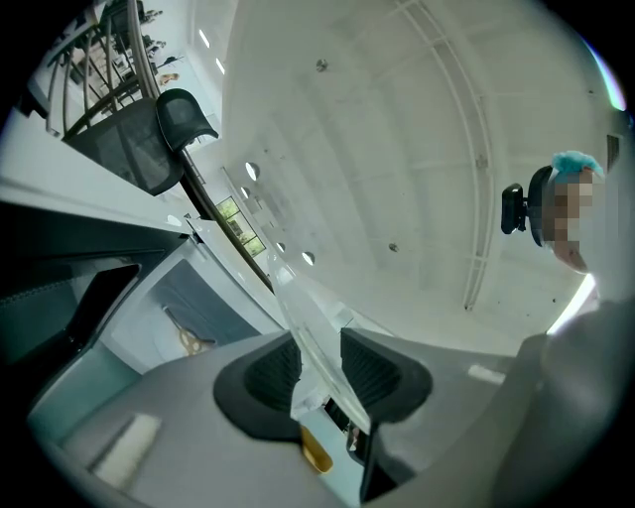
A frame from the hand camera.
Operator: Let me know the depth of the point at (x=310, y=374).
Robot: The point at (x=310, y=374) sits about 26.1cm away.
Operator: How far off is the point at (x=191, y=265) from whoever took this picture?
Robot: It's roughly 14.0cm from the lens.
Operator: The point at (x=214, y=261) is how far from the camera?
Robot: Roughly 15.3cm.
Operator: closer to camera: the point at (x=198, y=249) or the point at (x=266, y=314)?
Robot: The point at (x=198, y=249) sits closer.
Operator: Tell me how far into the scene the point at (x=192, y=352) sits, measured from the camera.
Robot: 22.6cm from the camera.
